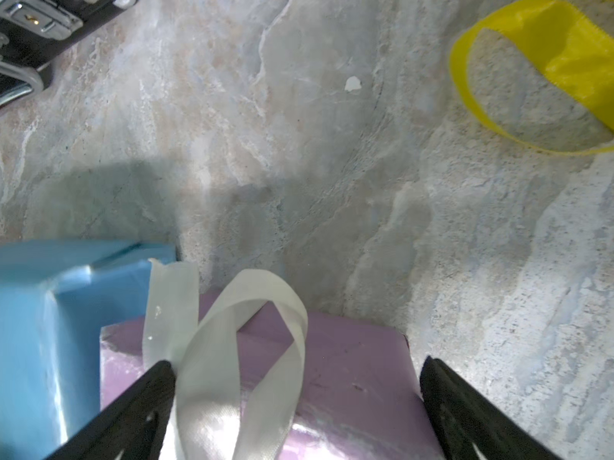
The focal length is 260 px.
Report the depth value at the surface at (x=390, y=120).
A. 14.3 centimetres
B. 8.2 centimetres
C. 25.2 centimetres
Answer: A.
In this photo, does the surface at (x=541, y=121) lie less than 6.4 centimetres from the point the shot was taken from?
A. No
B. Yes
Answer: A.
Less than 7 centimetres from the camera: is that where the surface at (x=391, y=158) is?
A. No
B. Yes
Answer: A.
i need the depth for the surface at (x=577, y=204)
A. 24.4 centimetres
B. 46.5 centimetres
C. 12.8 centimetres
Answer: C.
